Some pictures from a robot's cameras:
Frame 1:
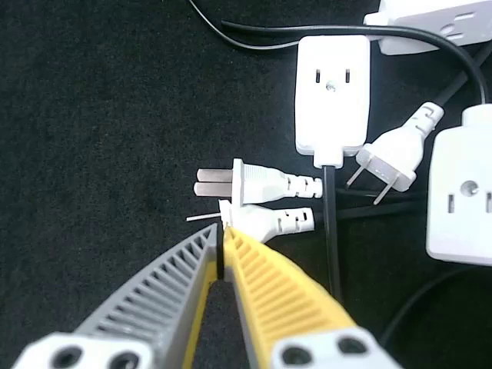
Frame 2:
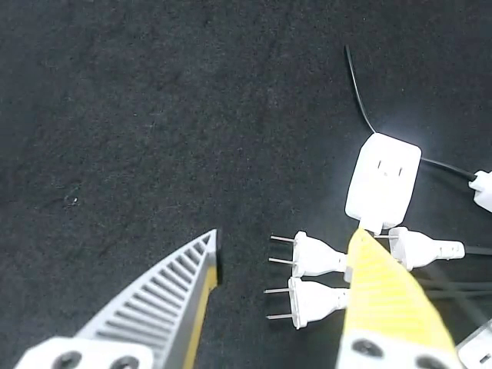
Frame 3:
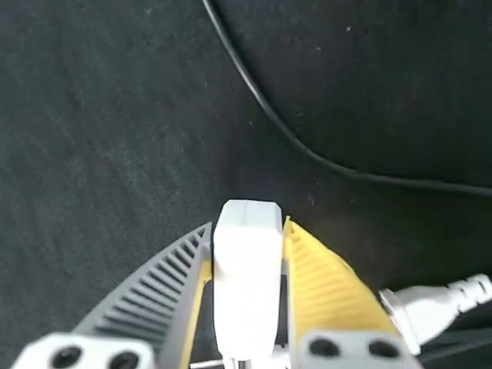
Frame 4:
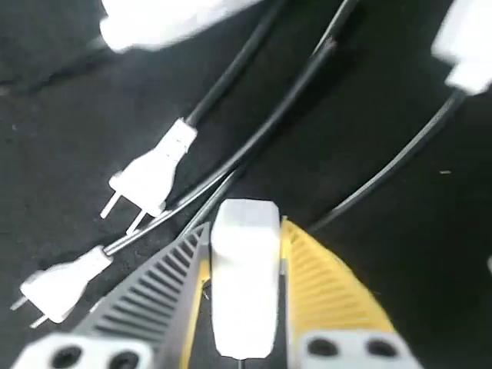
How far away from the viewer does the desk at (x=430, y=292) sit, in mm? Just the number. 159
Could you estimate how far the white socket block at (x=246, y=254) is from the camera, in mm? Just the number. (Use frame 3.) 109
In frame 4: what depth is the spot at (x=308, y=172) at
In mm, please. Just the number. 145
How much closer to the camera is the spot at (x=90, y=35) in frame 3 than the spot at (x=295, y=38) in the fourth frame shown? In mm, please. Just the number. 26
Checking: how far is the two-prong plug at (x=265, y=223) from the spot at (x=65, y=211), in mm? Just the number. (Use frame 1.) 96
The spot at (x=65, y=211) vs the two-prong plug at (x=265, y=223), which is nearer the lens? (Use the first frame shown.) two-prong plug at (x=265, y=223)
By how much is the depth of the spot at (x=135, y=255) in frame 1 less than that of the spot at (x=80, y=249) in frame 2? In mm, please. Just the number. 37
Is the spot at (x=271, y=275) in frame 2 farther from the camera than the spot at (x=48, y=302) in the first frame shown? yes
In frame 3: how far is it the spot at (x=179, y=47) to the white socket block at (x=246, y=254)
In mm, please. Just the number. 66
